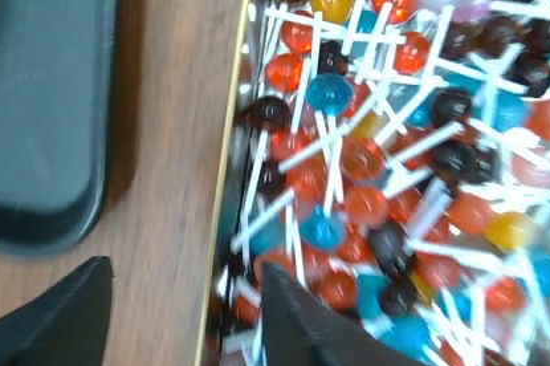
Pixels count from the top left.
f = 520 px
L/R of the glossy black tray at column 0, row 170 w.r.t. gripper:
left
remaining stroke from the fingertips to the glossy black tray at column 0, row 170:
7 centimetres
